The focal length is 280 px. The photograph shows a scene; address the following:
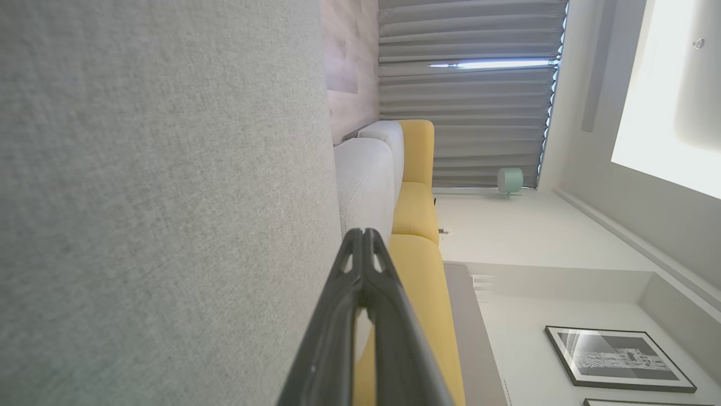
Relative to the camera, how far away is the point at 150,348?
0.115 meters

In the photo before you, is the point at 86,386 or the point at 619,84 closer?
the point at 86,386

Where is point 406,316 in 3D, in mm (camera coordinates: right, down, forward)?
(11, 25, 66)

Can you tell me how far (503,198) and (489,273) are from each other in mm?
1652

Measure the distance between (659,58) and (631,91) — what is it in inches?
11.60

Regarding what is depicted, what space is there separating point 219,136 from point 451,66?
144.05 inches

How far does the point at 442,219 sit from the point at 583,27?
256.5 centimetres

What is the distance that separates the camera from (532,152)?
11.094ft

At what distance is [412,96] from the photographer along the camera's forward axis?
337.7 cm

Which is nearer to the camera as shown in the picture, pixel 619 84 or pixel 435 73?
pixel 619 84

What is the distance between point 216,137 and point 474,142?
3.727m

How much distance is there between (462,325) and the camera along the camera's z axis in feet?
4.741

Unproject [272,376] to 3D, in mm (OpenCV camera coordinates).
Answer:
(-68, 125, 209)

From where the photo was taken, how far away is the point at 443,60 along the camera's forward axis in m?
3.179

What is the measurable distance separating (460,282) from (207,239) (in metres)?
1.859

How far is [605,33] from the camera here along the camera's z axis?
2622 mm

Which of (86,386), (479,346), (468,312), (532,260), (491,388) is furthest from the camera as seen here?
(532,260)

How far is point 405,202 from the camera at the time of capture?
7.419 ft

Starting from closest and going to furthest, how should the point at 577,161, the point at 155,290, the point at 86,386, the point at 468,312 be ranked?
the point at 86,386 → the point at 155,290 → the point at 468,312 → the point at 577,161

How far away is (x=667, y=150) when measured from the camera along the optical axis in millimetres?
2054

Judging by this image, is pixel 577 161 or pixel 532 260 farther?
pixel 577 161

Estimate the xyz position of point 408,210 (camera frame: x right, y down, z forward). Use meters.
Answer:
(0.366, -0.036, 2.117)

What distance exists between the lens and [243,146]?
171 mm
